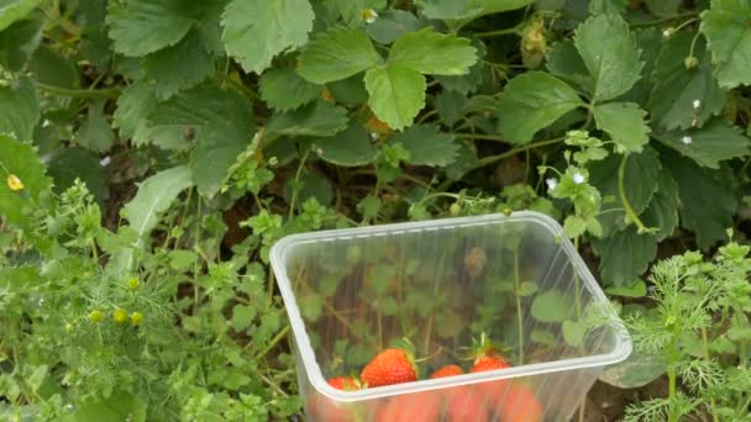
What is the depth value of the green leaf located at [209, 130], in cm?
85.5 cm
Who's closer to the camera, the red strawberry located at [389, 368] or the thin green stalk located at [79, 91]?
the red strawberry
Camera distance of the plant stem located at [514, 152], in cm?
92.3 cm
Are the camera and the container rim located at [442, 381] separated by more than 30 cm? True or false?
true
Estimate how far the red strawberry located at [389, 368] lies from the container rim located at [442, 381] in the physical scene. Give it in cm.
6.4 cm
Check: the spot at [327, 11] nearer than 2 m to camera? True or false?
true
